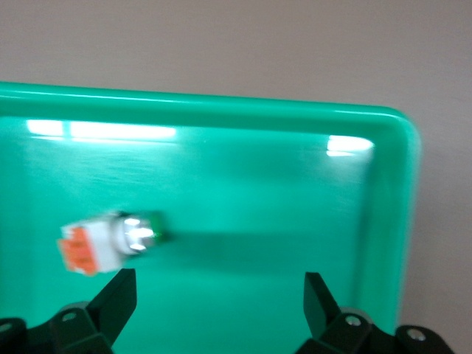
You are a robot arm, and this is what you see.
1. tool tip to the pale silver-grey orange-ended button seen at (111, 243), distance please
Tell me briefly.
approx 8.7 cm
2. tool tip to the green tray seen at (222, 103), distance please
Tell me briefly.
approx 11.9 cm
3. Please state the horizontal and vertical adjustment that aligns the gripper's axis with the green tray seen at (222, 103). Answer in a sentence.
Move 0.1 cm left and 11.1 cm up.
